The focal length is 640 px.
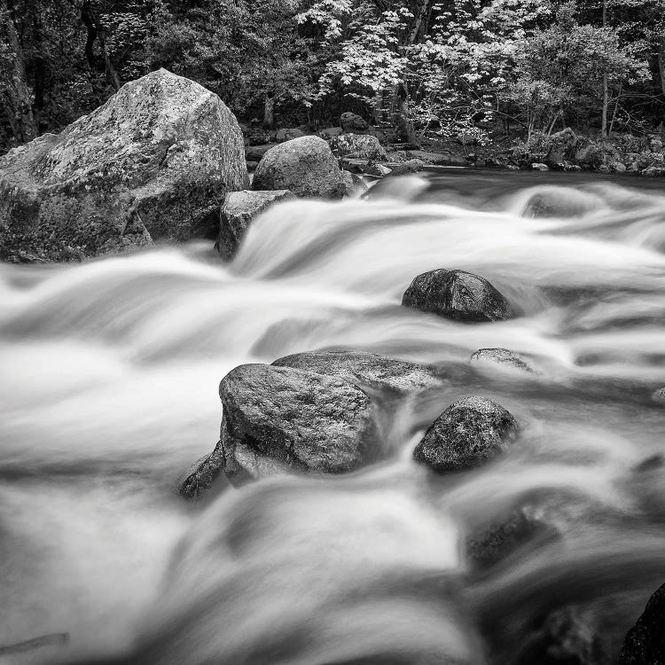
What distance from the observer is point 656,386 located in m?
4.21

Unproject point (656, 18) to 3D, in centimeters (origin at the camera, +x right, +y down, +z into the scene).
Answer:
(909, -882, 1808)

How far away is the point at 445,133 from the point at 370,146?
13.6 feet

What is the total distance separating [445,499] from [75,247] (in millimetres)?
6825

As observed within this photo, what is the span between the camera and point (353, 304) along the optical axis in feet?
22.2

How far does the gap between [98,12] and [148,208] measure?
46.4 ft

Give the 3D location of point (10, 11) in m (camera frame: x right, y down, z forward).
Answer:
(-7.57, -7.55, 15.13)

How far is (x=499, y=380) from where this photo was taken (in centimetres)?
433

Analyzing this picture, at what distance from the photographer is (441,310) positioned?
544 cm

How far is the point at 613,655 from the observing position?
1.80 m

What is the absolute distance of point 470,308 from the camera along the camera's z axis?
532cm

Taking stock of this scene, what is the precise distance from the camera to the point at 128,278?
25.0ft

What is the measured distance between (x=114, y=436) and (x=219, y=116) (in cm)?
588

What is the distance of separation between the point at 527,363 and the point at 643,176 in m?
9.94

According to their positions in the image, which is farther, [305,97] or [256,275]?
[305,97]

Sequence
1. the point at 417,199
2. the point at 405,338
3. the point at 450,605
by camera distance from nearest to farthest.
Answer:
1. the point at 450,605
2. the point at 405,338
3. the point at 417,199

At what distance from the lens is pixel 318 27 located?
19.7 m

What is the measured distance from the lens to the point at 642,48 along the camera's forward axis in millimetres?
15812

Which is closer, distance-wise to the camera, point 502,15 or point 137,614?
point 137,614

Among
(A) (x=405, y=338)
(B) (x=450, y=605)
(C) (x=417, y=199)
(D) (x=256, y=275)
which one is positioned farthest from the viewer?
(C) (x=417, y=199)

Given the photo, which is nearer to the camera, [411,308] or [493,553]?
[493,553]

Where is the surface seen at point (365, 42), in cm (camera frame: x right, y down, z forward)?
(91, -796, 1766)

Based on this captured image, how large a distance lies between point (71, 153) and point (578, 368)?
7152mm
